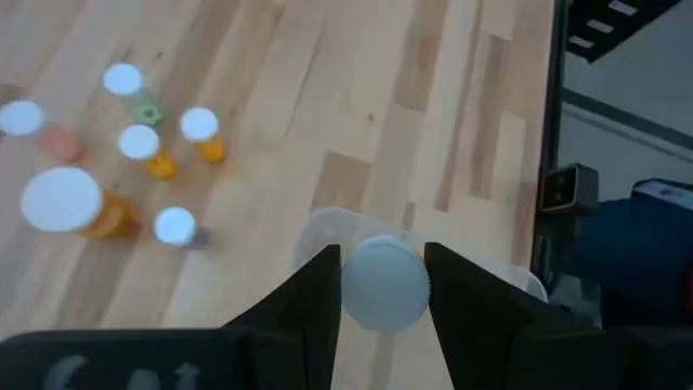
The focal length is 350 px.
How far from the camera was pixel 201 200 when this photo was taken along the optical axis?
313 mm

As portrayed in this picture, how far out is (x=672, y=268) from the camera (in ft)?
1.977

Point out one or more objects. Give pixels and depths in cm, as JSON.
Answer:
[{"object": "white-capped bottle", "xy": [383, 284], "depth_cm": 10.3}]

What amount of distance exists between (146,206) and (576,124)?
65.40 inches

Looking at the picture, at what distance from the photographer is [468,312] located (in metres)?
0.074

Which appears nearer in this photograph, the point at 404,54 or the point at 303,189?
the point at 303,189

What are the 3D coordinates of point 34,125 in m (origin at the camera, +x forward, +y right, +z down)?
(0.243, -0.221, -0.052)

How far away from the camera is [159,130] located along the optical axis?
1.051 ft

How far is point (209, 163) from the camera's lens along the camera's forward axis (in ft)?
1.056

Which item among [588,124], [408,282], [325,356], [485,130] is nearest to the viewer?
[325,356]

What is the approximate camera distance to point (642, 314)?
2.358ft

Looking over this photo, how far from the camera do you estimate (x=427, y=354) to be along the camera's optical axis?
0.318 metres

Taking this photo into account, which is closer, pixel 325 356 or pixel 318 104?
pixel 325 356

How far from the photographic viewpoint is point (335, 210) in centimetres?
33.4

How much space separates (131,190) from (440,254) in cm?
29.9

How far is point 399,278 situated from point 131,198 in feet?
0.939

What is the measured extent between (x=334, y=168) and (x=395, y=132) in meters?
0.078

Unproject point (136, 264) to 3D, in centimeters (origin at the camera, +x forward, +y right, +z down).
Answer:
(29.0, -17.7, 5.5)
